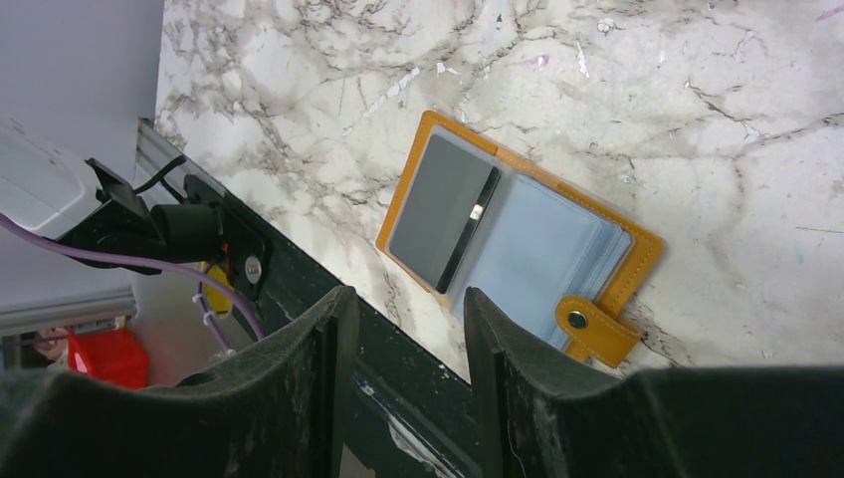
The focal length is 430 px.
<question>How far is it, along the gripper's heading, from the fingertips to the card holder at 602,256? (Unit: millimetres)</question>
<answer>44 millimetres.</answer>
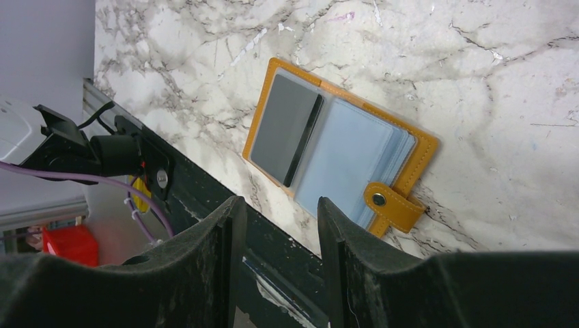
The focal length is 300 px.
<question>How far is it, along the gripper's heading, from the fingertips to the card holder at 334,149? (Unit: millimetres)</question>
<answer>70 millimetres.</answer>
